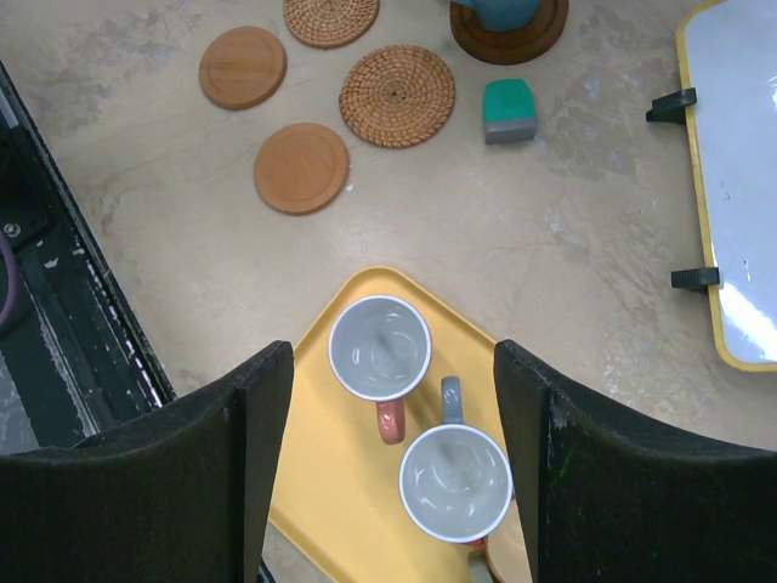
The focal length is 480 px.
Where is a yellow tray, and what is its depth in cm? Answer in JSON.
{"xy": [338, 507], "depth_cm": 37.8}
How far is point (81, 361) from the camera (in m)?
0.429
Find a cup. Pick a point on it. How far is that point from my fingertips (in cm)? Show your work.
Where the fingertips would meet: at (392, 348), depth ≈ 15.0 cm
Cup: at (454, 470), depth ≈ 33.0 cm
Ahead = object depth - fingertip depth = 33.0 - 15.0 = 18.0 cm
Right of the fingertips ≈ 4.1 cm
Down from the fingertips ≈ 10.4 cm
Total distance = sqrt(ahead^2 + right^2 + down^2) = sqrt(18.0^2 + 4.1^2 + 10.4^2) = 21.2 cm
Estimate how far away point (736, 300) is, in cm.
34.3
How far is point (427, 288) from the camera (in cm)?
40.8
